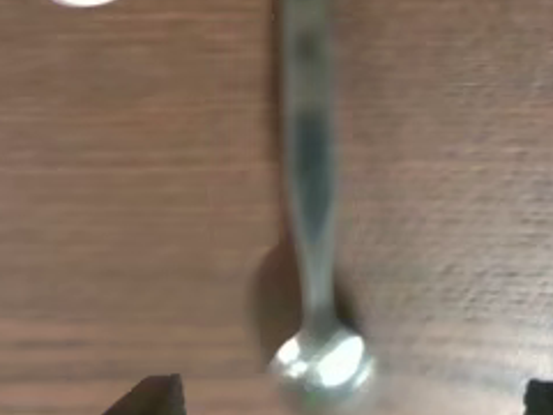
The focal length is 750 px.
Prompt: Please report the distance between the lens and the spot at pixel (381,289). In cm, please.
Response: 18.9 centimeters

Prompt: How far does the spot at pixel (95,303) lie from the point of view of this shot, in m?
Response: 0.195 meters

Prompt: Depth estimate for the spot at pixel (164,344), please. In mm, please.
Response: 198 millimeters

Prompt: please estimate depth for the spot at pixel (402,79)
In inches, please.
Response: 6.7 inches

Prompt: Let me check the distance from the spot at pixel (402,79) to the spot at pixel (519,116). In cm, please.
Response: 2.9 centimeters

